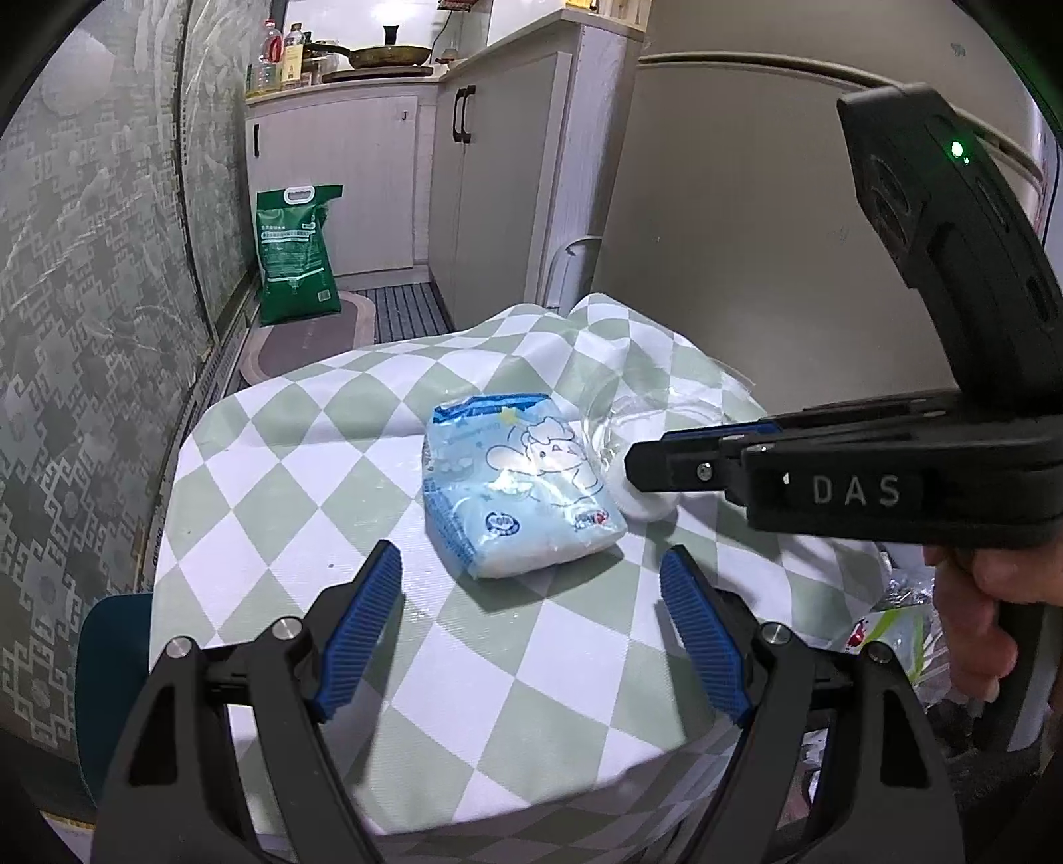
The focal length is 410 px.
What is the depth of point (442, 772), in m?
0.075
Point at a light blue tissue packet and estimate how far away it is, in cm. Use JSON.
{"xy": [515, 493], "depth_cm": 13.7}
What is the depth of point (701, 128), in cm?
25.5
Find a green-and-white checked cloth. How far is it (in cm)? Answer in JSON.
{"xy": [529, 718], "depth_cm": 9.0}
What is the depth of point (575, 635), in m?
0.113
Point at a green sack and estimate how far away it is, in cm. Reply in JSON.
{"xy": [297, 274], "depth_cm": 98.8}
